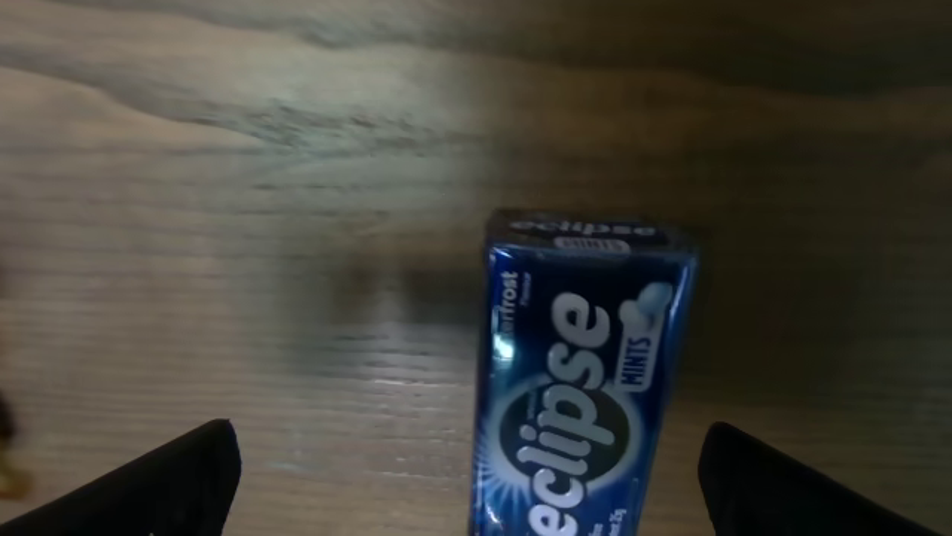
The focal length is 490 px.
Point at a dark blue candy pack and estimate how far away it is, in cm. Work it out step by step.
Position in the image: (589, 283)
Edges: (477, 372), (670, 384)
Span in pixels = √((670 − 477)² + (384 − 372)²) = 193 px
True span ≈ 3.6 cm
Depth = focal length × true span ÷ span in pixels = 490 × 3.6 ÷ 193 = 9.1 cm
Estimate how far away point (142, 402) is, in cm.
13.2
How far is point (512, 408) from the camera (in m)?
0.095
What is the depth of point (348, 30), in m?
0.097
